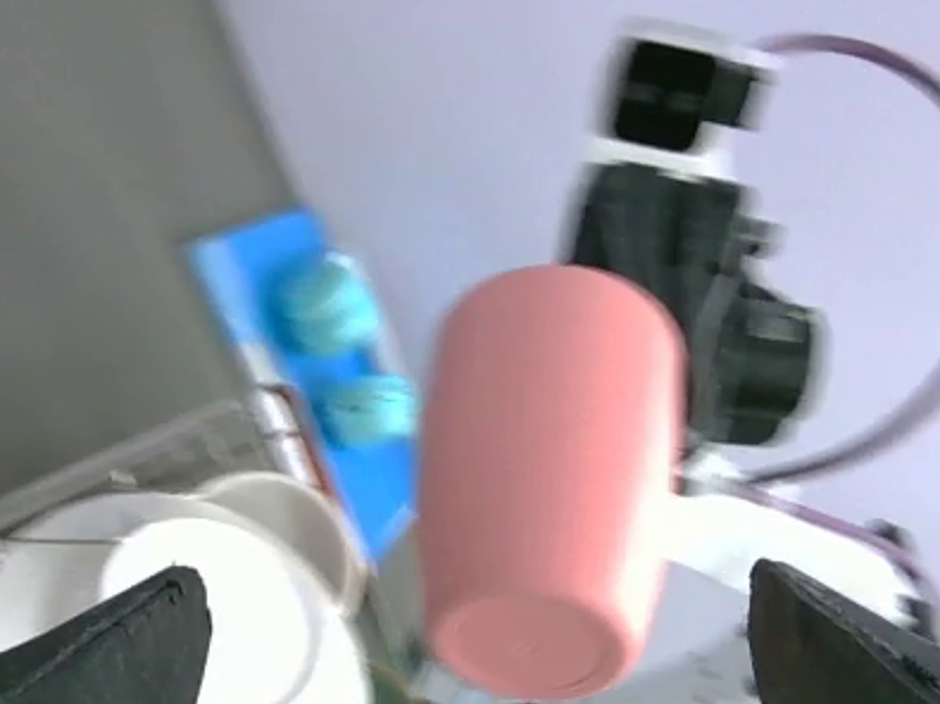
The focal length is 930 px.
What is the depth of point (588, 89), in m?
0.85
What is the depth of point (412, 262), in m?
0.95
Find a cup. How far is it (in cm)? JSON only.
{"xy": [550, 486], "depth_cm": 22.5}
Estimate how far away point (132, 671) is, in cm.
11.7
